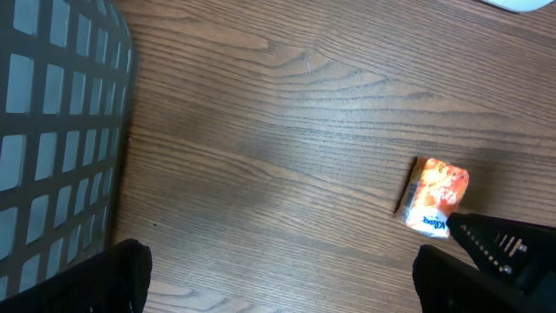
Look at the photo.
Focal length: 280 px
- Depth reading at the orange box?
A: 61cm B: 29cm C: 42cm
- B
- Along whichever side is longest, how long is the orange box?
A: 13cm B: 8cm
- B
